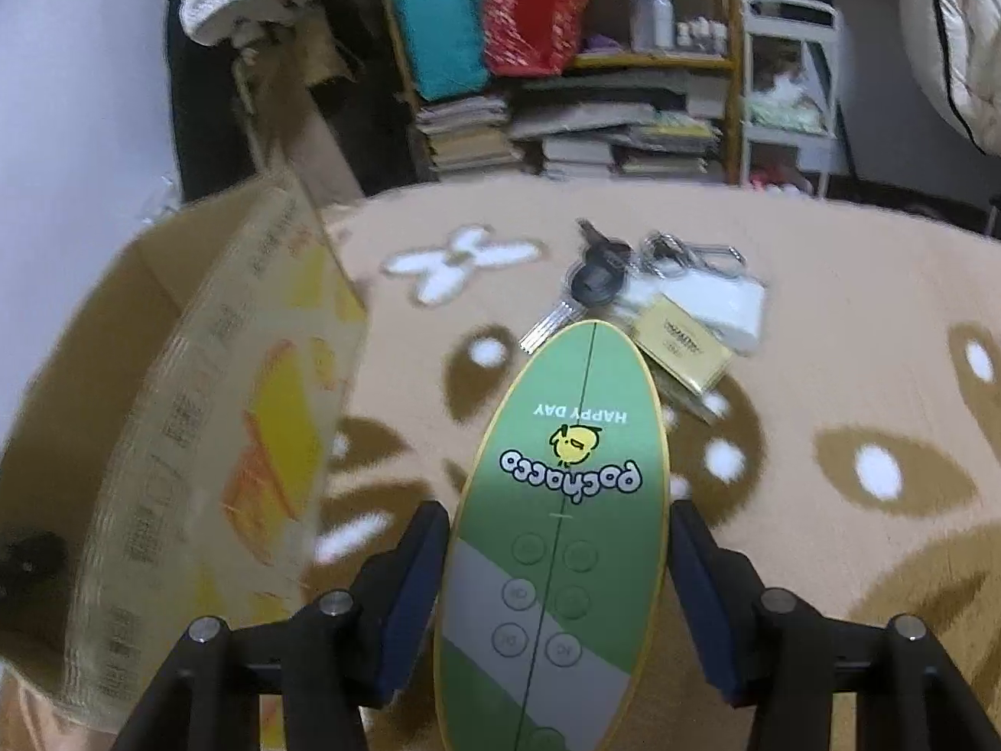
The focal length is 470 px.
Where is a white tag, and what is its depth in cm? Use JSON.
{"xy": [733, 303], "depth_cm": 23.2}
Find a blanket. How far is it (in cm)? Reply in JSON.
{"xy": [901, 309], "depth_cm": 23.3}
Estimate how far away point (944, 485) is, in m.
0.160
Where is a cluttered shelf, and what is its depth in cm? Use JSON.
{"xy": [580, 73], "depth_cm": 79.6}
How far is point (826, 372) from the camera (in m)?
0.210
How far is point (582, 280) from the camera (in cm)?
24.2
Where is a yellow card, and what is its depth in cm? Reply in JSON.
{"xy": [684, 339], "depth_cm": 22.0}
